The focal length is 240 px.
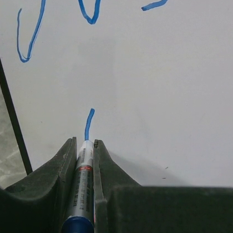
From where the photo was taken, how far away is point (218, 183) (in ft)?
0.728

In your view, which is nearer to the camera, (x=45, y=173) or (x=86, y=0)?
(x=45, y=173)

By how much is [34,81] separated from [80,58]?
1.59 inches

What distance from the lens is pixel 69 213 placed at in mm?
78

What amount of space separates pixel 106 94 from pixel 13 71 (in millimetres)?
75

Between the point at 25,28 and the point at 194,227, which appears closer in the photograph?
the point at 194,227

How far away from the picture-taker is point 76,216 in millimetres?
75

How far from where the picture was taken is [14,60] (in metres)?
0.179

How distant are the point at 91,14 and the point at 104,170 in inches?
4.97

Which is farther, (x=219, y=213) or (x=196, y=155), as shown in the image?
(x=196, y=155)

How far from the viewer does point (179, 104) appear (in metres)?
0.200

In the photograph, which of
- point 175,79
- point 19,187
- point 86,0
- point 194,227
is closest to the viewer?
point 194,227

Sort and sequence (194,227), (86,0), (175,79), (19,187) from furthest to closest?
(175,79)
(86,0)
(19,187)
(194,227)

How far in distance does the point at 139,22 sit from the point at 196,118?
90 mm

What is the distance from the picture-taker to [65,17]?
0.174m

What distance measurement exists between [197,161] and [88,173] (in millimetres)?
135

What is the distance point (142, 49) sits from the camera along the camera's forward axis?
7.32 inches

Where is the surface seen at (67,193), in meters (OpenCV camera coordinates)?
(-0.019, 0.030, 0.092)

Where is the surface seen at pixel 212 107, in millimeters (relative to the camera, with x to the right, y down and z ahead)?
(78, -8, 203)

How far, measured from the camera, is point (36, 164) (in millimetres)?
202

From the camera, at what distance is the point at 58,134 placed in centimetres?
19.7

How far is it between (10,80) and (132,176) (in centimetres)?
12.9

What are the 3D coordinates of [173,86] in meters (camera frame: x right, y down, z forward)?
(0.045, -0.024, 0.196)
